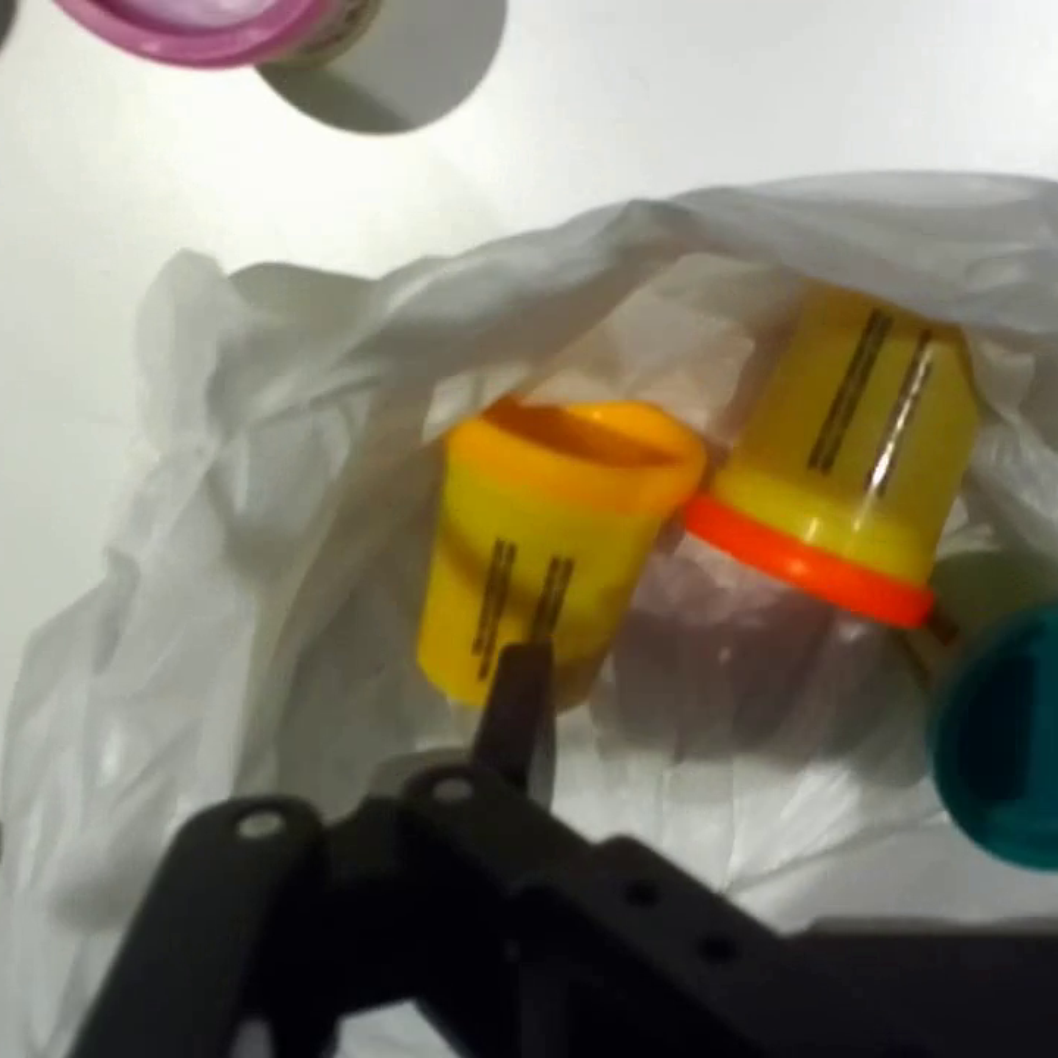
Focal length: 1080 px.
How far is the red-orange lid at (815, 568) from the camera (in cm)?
19.4
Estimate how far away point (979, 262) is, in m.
0.165
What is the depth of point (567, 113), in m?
0.210
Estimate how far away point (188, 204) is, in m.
0.214
